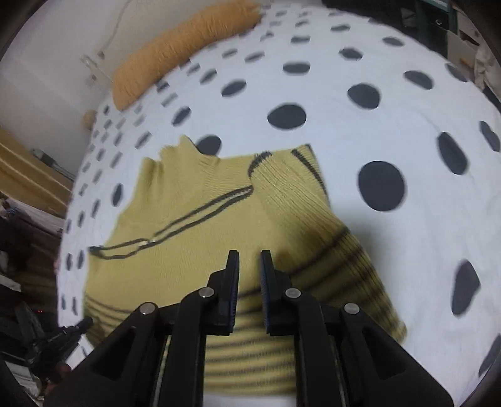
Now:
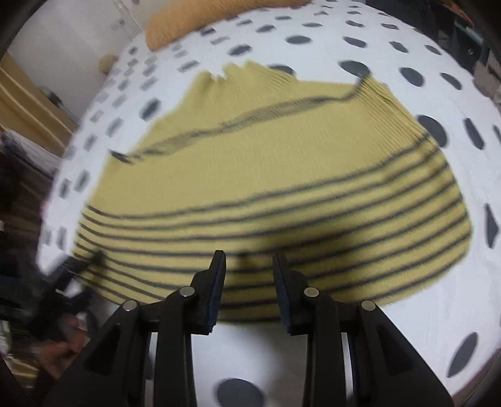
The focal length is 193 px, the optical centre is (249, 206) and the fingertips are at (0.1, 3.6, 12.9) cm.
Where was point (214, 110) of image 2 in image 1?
[156, 209]
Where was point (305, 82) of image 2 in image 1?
[228, 161]
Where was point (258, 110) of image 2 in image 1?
[187, 212]
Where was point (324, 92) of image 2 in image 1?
[242, 179]
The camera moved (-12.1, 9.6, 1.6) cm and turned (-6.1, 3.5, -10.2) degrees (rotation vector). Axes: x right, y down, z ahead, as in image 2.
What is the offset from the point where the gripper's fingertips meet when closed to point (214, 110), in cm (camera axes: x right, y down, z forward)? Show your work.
In image 1: (156, 209)
Lens distortion: too large to triangulate
Depth ≈ 28.2 cm
Right of the camera ≈ -5.7 cm
Down from the camera ≈ -15.6 cm
From the fingertips = (right, down, depth) − fingertips = (-5.7, -15.6, 28.2) − (0.1, 3.6, 12.9) = (-5.8, -19.2, 15.3) cm
Between the fingers? no
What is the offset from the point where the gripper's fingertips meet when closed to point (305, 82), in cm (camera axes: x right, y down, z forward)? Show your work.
In image 1: (228, 161)
Lens distortion: too large to triangulate
Depth ≈ 24.2 cm
Right of the camera ≈ 8.5 cm
Down from the camera ≈ -19.0 cm
From the fingertips = (right, down, depth) − fingertips = (8.5, -19.0, 24.2) − (0.1, 3.6, 12.9) = (8.4, -22.6, 11.3) cm
Between the fingers? no
